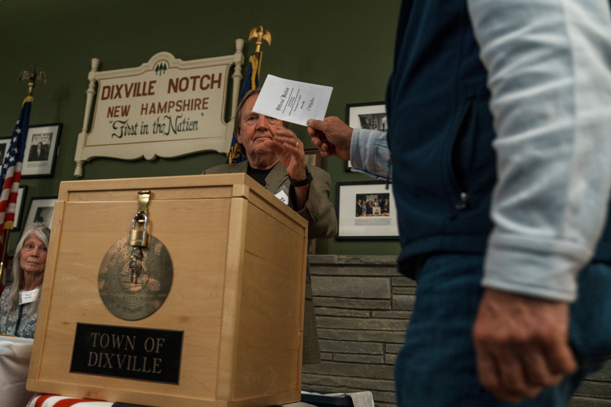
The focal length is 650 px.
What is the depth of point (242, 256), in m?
1.265
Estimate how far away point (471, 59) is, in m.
1.037
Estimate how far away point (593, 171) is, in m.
0.908
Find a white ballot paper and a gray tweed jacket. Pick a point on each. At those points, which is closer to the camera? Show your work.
White ballot paper: at (292, 100), depth ≈ 146.7 cm
Gray tweed jacket: at (315, 230), depth ≈ 192.9 cm
Depths: 146.7 < 192.9
Closer: white ballot paper
